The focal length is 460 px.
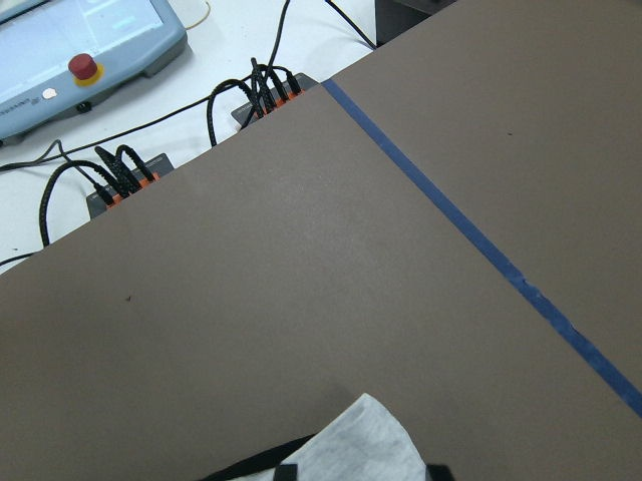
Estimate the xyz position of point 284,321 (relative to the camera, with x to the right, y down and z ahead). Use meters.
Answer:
(-0.024, 0.053, 0.296)

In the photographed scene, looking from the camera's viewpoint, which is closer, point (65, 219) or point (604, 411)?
point (604, 411)

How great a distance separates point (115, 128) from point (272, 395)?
409mm

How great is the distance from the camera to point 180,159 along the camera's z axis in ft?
1.662

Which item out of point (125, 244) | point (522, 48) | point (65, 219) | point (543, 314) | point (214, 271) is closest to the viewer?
point (543, 314)

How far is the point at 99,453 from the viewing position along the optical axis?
0.890ft

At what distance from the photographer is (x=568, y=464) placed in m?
0.239

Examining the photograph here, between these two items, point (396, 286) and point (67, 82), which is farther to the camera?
point (67, 82)

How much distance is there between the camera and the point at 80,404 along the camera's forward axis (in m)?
0.288

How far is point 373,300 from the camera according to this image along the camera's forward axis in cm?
29.5

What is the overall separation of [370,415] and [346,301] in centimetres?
8.4

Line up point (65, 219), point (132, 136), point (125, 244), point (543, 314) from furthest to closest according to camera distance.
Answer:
point (132, 136), point (65, 219), point (125, 244), point (543, 314)

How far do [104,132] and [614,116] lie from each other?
0.513m

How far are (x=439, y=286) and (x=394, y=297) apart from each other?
0.029 meters

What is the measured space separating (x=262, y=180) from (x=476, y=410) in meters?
0.213

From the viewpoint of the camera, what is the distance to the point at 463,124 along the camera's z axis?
1.150 ft

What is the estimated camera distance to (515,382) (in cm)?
26.1

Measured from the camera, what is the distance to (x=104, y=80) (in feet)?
1.755

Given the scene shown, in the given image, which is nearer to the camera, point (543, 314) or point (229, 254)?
point (543, 314)

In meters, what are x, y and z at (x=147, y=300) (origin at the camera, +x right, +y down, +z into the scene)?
(-0.119, 0.042, 0.317)

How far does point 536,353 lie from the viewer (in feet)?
0.874

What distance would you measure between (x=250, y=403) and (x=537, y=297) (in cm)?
18.4

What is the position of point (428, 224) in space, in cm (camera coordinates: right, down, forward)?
(7.2, -1.0, 31.5)
